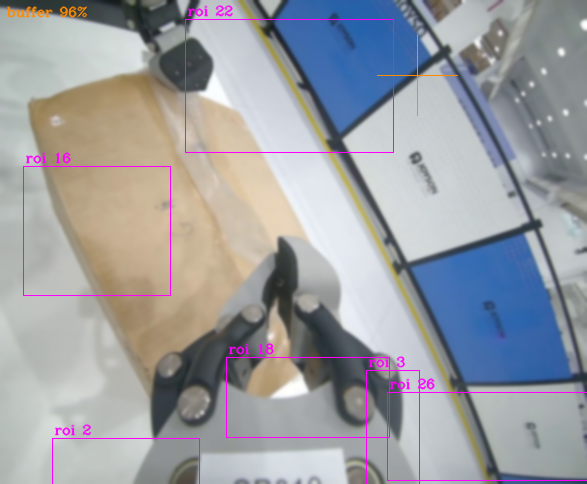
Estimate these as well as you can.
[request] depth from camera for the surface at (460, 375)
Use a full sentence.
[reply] The range from the camera to the surface at (460, 375) is 7.3ft.
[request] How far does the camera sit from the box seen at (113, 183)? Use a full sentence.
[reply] Looking through the camera, the box seen at (113, 183) is about 0.6ft away.
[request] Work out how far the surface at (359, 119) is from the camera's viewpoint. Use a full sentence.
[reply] The distance between the lens and the surface at (359, 119) is 5.7ft.
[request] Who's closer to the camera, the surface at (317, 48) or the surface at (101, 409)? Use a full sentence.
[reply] For the surface at (317, 48) versus the surface at (101, 409), closer to the camera is the surface at (101, 409).
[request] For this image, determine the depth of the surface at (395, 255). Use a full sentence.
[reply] The camera sees the surface at (395, 255) at a depth of 7.5ft.
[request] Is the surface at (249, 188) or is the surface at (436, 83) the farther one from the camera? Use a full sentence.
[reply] Comparing the surface at (249, 188) with the surface at (436, 83), the object at greater depth is the surface at (436, 83).
